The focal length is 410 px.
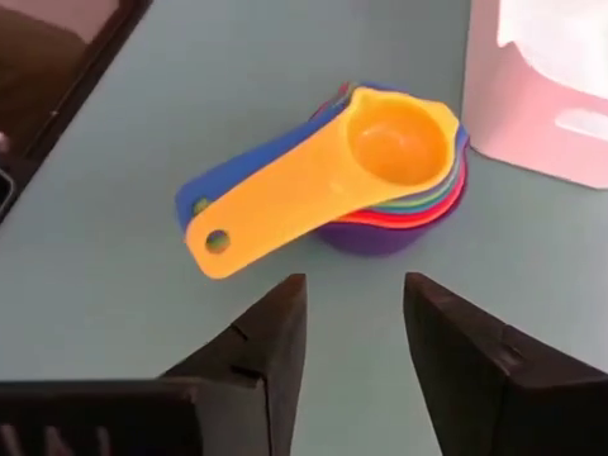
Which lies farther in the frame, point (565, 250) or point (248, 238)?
point (565, 250)

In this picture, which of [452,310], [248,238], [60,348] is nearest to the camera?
[452,310]

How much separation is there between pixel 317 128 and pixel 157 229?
0.109 meters

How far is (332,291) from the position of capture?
23.1cm

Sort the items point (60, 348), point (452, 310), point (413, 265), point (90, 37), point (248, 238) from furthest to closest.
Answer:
point (90, 37) → point (413, 265) → point (60, 348) → point (248, 238) → point (452, 310)

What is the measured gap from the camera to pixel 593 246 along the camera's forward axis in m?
0.261

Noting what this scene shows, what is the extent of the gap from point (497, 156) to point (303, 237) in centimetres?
14.7

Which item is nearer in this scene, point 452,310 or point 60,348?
point 452,310

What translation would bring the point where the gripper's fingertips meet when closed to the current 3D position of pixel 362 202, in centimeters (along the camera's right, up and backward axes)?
(0.9, 2.9, -6.9)

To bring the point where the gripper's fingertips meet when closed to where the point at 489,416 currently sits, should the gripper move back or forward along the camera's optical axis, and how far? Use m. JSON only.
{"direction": "back", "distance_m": 0.047}

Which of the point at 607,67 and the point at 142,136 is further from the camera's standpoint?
the point at 607,67

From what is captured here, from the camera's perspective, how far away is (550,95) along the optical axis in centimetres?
21.3

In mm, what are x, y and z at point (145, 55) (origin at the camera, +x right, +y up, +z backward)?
(-107, 117, -284)

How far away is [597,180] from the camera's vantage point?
271mm

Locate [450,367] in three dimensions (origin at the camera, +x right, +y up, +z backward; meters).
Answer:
(0.027, -0.026, -0.075)

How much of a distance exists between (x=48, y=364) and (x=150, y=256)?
0.068m

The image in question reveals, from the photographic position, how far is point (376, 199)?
17.7 centimetres

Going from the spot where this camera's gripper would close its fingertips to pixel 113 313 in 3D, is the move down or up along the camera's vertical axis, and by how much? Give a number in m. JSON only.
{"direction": "down", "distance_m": 0.025}

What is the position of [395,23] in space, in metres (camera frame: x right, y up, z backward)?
(0.074, 0.164, -0.326)

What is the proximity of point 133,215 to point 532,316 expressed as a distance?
23.9cm

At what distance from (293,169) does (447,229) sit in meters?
0.123

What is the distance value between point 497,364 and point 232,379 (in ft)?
0.128

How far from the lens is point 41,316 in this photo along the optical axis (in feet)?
0.690

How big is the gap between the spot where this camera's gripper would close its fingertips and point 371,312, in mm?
126

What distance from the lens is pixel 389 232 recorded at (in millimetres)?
195

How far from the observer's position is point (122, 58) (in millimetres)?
280

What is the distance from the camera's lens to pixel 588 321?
0.240 metres
